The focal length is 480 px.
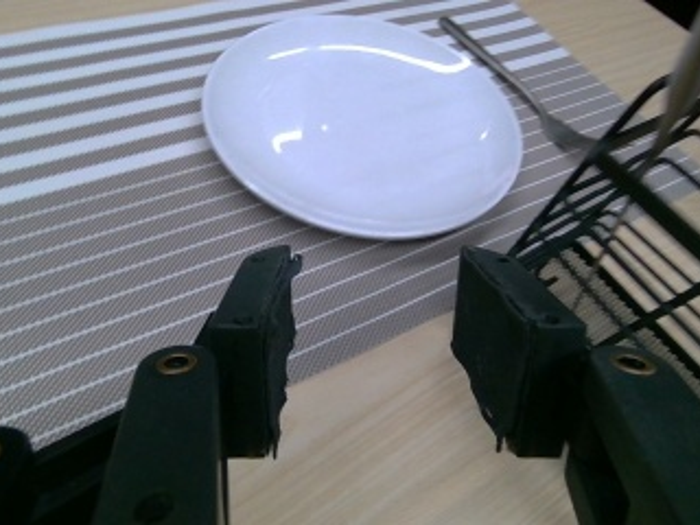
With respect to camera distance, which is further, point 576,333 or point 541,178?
point 541,178

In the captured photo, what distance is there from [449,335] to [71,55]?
0.303 metres

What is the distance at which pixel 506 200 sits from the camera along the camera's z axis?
0.298 meters

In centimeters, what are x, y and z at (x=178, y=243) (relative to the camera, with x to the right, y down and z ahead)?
(-9.0, -1.0, 24.5)

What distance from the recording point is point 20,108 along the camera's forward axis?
0.279 meters

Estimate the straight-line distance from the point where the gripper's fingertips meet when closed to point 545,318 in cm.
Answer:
4.5

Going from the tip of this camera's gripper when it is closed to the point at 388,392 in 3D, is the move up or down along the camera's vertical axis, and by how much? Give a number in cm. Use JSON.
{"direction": "down", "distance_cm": 5.3}

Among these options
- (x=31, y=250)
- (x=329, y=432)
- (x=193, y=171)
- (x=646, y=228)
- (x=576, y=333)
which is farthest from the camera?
(x=646, y=228)

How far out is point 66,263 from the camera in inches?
9.03

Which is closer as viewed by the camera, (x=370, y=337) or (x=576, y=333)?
(x=576, y=333)

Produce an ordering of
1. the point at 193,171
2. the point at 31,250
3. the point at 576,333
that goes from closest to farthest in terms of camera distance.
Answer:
the point at 576,333 → the point at 31,250 → the point at 193,171

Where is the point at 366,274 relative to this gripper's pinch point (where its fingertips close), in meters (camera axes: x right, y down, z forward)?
(0.002, -0.001, 0.139)

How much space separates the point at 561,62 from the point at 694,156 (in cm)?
12.4

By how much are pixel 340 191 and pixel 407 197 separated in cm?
4.0

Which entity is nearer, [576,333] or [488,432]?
[576,333]

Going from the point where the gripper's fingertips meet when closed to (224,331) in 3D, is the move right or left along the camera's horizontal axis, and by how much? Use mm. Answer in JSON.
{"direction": "left", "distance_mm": 26}

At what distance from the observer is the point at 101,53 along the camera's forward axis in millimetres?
316

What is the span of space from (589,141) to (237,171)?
247 millimetres

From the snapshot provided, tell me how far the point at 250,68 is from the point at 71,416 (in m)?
0.231

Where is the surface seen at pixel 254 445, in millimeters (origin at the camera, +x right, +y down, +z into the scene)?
(-16, 30, 78)

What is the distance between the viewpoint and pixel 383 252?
0.861 ft

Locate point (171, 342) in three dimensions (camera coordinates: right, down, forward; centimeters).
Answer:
(-8.2, 3.7, 21.7)

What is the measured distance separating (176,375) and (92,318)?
0.588 feet

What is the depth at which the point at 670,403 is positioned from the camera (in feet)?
0.202

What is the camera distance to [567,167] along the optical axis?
1.062 ft

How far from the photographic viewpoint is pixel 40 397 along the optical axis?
0.641 feet

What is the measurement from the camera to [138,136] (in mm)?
281
